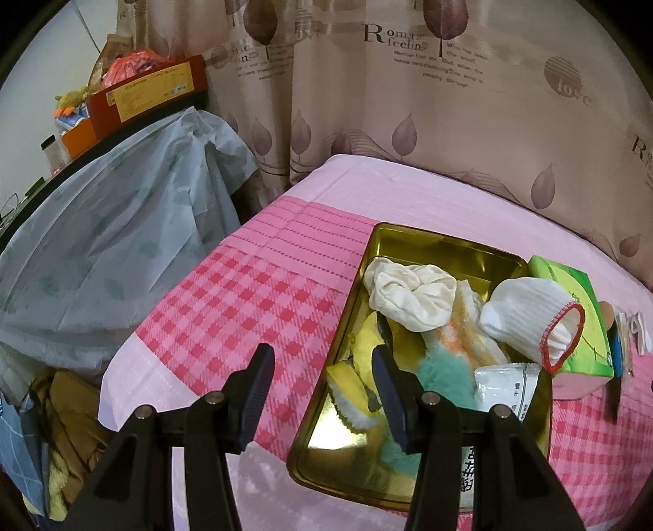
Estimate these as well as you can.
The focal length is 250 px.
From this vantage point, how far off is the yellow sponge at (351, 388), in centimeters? 14.0 centimeters
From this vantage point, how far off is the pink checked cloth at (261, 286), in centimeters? 26.2 centimeters
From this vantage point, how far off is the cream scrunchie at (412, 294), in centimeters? 16.8 centimeters
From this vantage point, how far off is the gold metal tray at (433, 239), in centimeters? 23.7 centimeters
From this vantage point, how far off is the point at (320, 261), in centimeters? 28.3 centimeters
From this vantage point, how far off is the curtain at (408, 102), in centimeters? 35.3 centimeters
